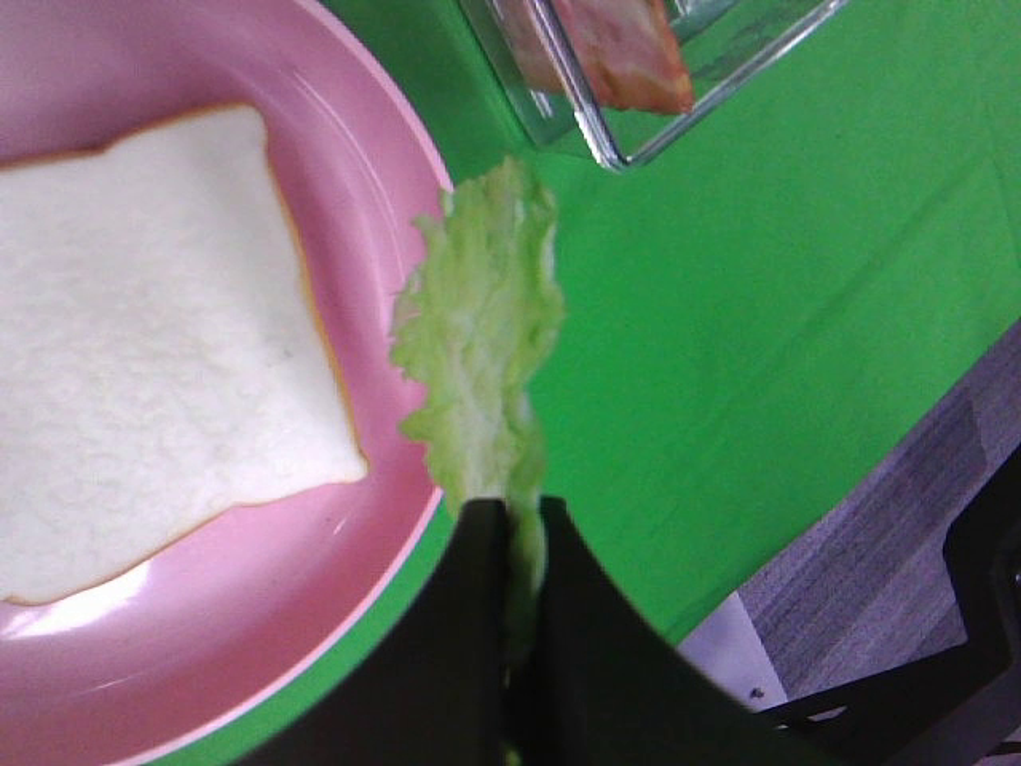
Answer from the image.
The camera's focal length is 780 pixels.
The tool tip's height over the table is 13.5 cm.
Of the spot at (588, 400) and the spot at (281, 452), the spot at (588, 400) is lower.
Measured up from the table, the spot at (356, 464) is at 2.4 cm.
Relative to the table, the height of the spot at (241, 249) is 2.6 cm.
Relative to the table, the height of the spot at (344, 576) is 2.3 cm.
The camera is 23.2 cm above the table.
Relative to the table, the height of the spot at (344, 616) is 3.1 cm.
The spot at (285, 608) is 1.9 cm above the table.
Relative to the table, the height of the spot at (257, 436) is 2.8 cm.
